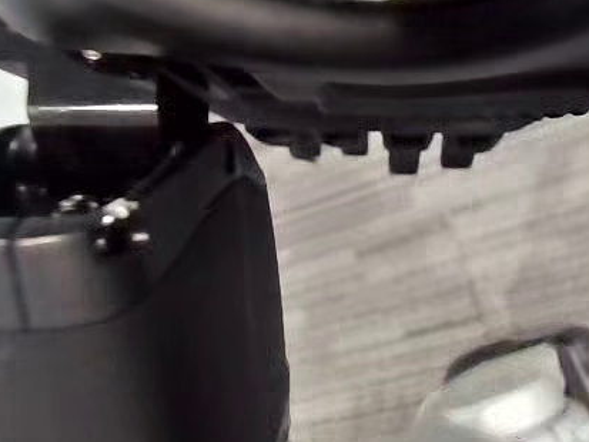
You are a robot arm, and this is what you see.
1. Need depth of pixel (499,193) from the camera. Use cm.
57.8 centimetres
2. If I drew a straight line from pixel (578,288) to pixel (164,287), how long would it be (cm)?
57.9 centimetres
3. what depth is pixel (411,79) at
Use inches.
2.3 inches
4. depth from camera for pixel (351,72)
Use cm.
5.7 centimetres
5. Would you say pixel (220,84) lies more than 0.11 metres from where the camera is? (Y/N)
N
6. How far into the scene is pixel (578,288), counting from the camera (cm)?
50.3 centimetres
